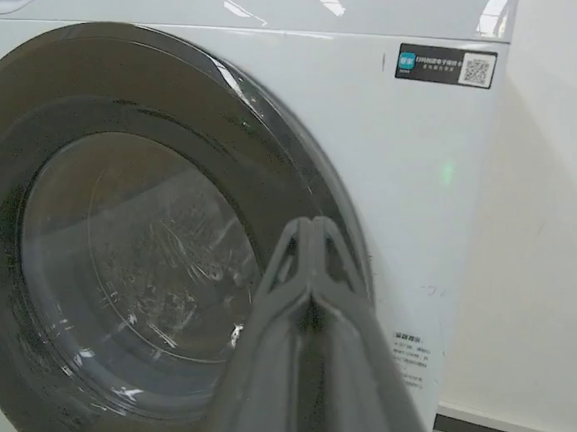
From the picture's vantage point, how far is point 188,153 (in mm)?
353

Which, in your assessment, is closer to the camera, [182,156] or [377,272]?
[377,272]

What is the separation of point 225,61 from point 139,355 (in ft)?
1.173

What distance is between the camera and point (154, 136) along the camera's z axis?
0.362 m

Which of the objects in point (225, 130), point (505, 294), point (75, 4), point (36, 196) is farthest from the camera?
point (505, 294)

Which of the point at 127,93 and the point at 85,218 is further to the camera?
the point at 85,218

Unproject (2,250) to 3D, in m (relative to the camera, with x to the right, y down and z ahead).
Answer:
(-0.322, 0.039, 0.466)

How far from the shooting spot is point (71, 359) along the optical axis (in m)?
0.490

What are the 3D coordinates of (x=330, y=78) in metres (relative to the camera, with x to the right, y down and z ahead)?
(0.032, -0.107, 0.314)

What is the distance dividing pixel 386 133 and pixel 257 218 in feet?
0.403

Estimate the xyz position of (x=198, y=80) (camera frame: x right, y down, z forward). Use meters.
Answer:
(-0.072, -0.108, 0.325)

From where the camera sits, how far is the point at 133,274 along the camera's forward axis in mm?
476

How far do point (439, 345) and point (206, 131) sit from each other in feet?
0.844

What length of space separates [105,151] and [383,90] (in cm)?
28.0

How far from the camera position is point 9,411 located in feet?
1.580

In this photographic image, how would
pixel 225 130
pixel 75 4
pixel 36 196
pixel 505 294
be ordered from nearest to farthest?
pixel 225 130
pixel 75 4
pixel 36 196
pixel 505 294

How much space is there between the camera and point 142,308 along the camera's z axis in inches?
19.08

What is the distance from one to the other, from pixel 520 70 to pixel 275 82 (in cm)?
57.1

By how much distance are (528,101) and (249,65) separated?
0.588m

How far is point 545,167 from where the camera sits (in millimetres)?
710

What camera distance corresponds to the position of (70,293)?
504 millimetres

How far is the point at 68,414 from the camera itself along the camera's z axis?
1.519 ft

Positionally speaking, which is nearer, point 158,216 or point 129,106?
point 129,106
